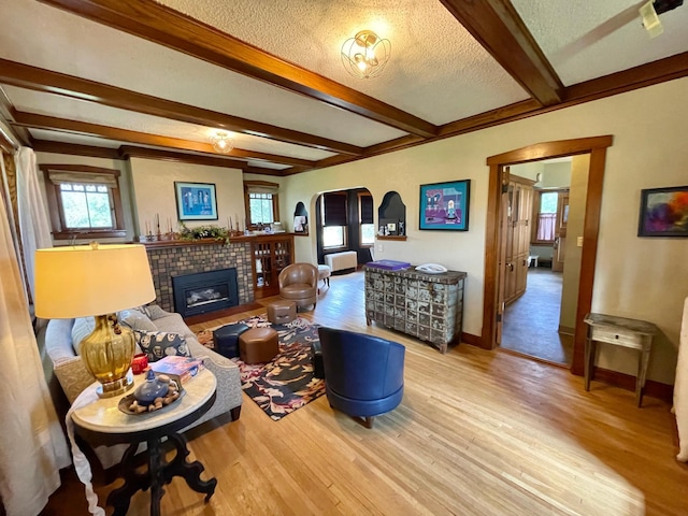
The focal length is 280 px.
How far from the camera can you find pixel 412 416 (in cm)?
231

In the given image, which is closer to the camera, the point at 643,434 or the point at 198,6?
the point at 198,6

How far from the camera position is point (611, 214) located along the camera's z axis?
2.51 m

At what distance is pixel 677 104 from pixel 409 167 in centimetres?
251

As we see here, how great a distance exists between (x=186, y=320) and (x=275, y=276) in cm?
198

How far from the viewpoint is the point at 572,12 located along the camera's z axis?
156 cm

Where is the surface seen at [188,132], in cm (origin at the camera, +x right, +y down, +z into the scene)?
(-209, -169, 374)

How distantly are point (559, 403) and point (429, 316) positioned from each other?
140cm

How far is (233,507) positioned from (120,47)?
2.93 metres

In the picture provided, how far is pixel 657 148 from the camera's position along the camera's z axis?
2268 millimetres

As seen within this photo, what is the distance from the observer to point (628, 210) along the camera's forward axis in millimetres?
2432

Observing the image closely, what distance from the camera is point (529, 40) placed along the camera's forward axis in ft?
5.76

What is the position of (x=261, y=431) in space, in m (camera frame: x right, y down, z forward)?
(-0.65, 1.37, 2.20)

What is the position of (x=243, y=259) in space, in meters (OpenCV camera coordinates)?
(-1.98, 0.03, 5.47)

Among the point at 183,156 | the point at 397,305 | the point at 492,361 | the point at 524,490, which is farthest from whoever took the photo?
the point at 183,156

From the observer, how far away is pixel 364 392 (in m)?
2.11

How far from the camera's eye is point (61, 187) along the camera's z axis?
399 cm

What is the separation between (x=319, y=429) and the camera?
2199 millimetres

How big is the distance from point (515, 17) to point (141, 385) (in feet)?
9.27

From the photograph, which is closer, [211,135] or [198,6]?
[198,6]

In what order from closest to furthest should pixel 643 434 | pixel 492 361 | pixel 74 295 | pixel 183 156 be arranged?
pixel 74 295 < pixel 643 434 < pixel 492 361 < pixel 183 156

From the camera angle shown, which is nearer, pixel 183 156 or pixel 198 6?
pixel 198 6

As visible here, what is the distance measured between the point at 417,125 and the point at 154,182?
13.7 ft
